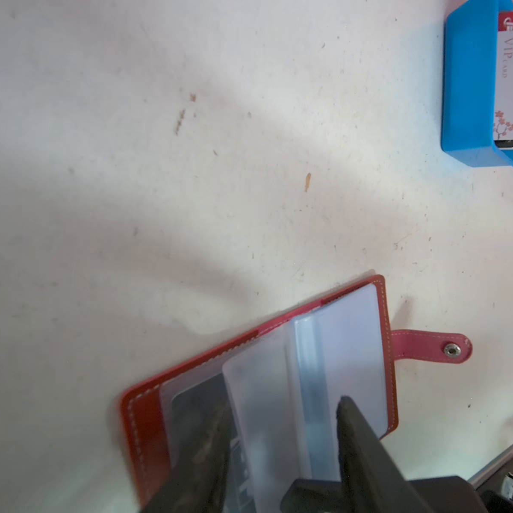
1. Self-check: in my camera frame, up or down to aim at the blue tray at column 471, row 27?
Options: down | up
up
2. how far the strap from gripper fingers
Options: 259 millimeters | 142 millimeters
142 millimeters
3. Give me the range from the camera to the blue tray.
Options: 232 millimeters | 663 millimeters | 467 millimeters | 329 millimeters
232 millimeters
4. how much left or right till im lined up with the blue tray
Options: 155 millimeters to the left | 155 millimeters to the right
155 millimeters to the right
